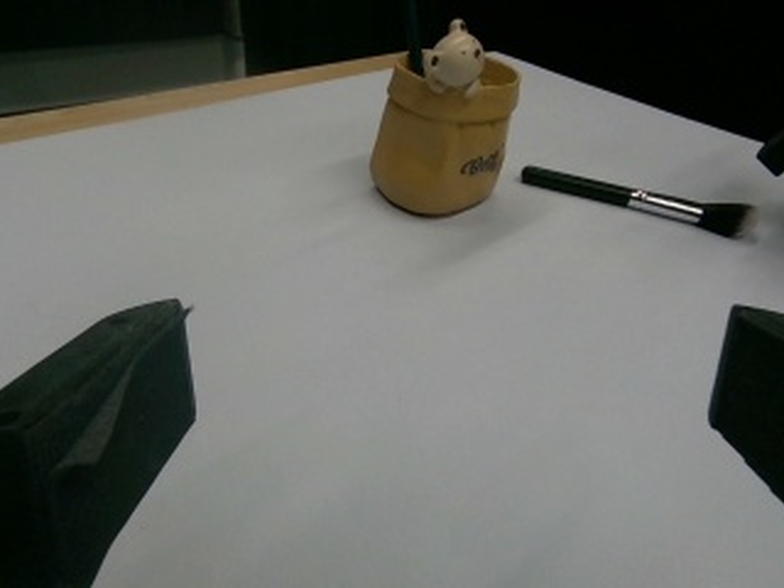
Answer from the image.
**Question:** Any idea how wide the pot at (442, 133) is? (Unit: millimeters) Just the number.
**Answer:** 70

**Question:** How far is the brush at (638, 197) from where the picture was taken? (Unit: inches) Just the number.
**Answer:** 13.9

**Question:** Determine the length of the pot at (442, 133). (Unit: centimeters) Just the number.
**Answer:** 9.9

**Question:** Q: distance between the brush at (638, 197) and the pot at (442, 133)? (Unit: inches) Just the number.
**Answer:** 6.0

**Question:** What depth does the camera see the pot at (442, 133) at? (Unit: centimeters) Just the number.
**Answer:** 29.1

